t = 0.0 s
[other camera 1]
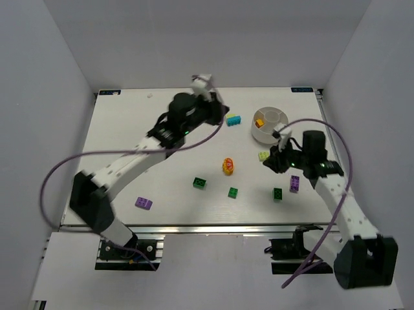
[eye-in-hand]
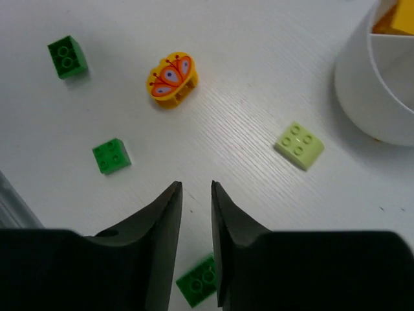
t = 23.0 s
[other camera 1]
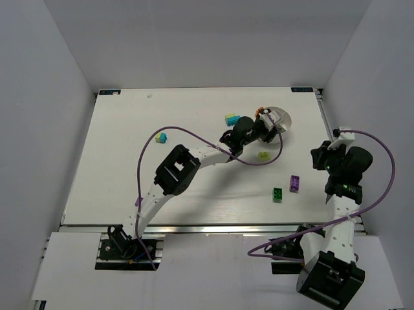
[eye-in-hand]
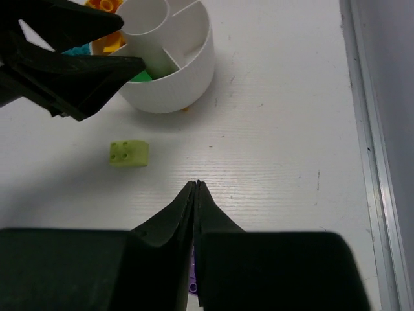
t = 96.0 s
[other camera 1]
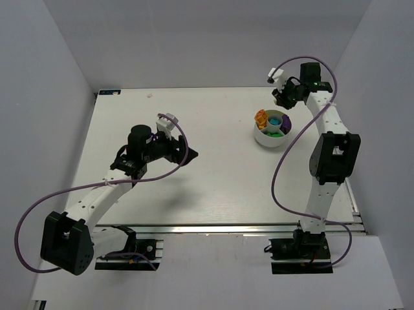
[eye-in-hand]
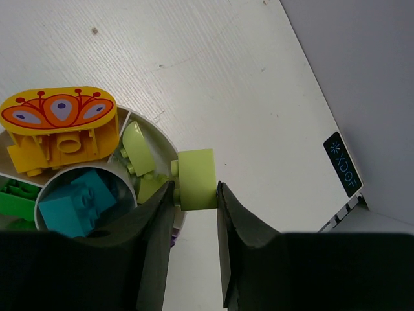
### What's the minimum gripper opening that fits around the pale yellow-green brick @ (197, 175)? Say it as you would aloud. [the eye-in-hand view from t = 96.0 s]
two centimetres

